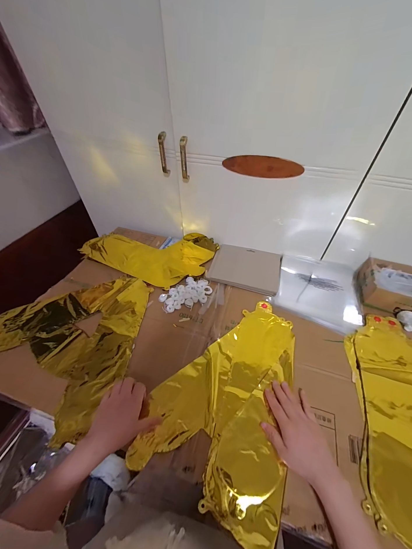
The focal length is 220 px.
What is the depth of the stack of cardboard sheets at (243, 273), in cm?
66.2
